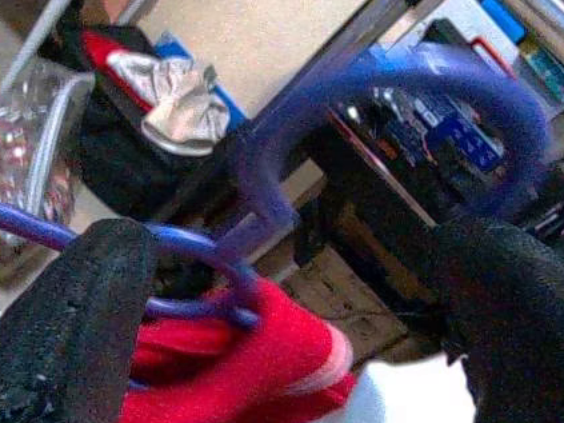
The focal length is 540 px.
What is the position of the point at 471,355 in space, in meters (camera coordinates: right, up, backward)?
(0.031, -0.023, -0.090)

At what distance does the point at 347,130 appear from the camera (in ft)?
2.415

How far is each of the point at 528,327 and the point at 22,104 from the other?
113.5cm

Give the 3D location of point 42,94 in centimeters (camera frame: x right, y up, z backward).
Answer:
(-47.6, 23.2, -103.7)

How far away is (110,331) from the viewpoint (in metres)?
0.075

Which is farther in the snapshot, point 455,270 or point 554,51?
point 554,51

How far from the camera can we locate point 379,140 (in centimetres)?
80.2

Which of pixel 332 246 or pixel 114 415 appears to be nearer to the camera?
pixel 114 415

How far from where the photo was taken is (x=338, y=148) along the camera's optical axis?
2.445 ft

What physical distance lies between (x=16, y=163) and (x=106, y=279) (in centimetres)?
102.8

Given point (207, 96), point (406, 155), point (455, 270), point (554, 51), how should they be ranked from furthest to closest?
point (207, 96) → point (406, 155) → point (554, 51) → point (455, 270)

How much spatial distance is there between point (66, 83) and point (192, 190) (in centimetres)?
70.1

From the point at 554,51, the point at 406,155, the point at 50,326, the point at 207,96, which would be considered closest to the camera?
the point at 50,326

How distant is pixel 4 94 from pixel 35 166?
11.09 inches

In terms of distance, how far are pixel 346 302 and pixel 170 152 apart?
0.535 metres

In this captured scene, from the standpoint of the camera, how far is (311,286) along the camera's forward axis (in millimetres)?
1177

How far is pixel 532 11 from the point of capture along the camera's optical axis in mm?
250

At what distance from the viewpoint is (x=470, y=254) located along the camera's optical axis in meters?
0.091

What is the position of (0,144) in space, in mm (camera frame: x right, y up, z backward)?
(-543, 128, -1010)

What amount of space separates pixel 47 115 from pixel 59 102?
32mm

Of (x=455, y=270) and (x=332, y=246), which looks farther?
(x=332, y=246)

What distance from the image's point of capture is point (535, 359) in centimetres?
7.3

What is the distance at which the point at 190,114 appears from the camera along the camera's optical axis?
1345 millimetres
